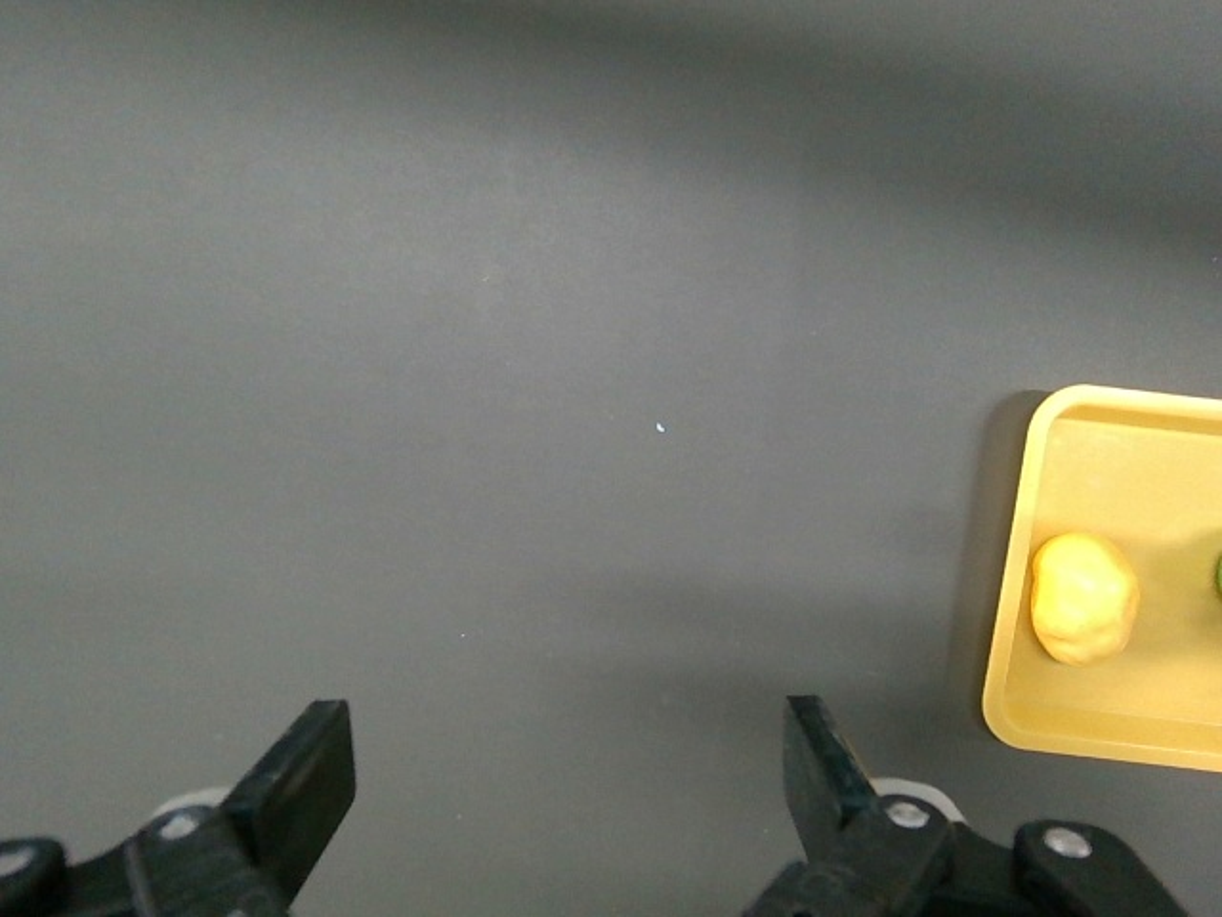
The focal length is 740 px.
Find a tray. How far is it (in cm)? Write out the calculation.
Position in the image: (1121, 467)
Edges: (1099, 755), (1141, 392)
Size in pixels = sqrt((1141 - 1099)**2 + (755 - 392)**2) = 365 px
Actual size ~ 26.2 cm
Distance = focal length * actual size / size in pixels = 740 * 26.2 / 365 = 53.1 cm
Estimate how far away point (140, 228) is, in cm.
52.9
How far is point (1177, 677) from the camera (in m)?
0.547
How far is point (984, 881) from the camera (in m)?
0.099
